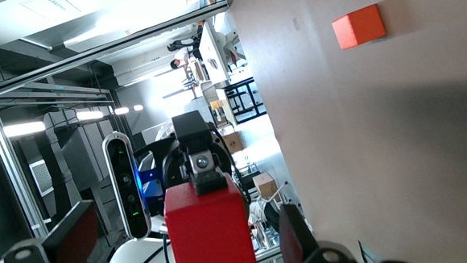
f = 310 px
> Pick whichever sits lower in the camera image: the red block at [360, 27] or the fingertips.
the fingertips
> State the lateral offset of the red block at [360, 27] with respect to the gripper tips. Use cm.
23.3 to the right
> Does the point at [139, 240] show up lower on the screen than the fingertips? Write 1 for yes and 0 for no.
1
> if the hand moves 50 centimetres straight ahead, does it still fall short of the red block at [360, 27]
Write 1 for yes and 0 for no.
0
